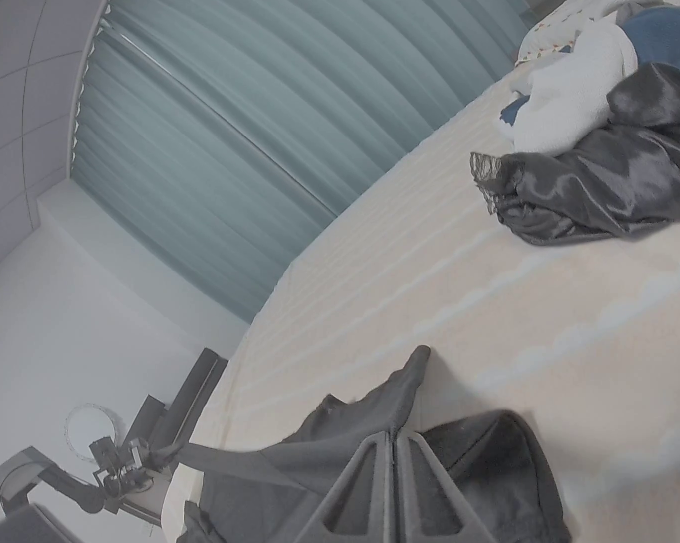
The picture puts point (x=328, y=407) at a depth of 9.5 inches.
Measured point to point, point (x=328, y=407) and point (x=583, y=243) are 10.6 inches apart.
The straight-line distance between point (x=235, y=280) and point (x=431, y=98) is 81.2 inches.
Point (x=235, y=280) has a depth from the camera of 91.6 inches.
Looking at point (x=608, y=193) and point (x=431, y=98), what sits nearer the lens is point (x=608, y=193).
